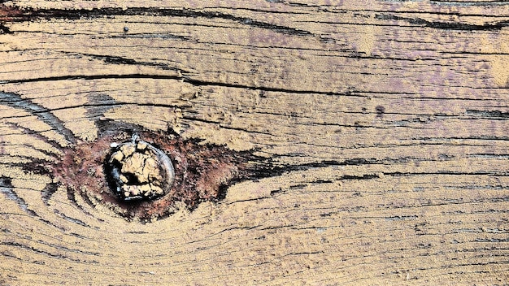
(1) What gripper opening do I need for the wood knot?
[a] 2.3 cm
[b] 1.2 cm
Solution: [a] 2.3 cm
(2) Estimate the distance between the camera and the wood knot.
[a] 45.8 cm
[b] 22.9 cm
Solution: [b] 22.9 cm
